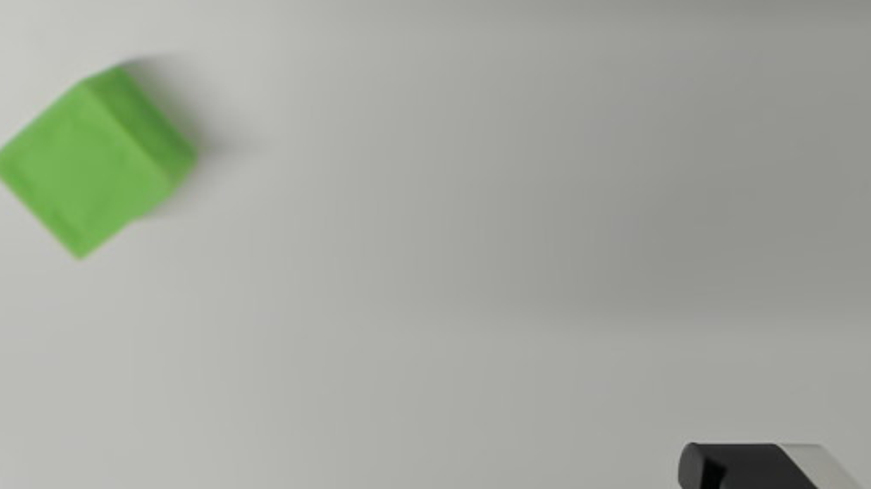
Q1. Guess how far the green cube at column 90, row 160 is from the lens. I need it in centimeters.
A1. Looks like 35.5 centimeters.

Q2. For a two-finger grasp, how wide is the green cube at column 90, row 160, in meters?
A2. 0.078 meters

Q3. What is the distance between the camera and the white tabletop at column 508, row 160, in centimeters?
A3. Depth: 40.2 centimeters.

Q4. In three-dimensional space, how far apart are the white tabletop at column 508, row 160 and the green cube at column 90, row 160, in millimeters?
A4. ~185 millimeters

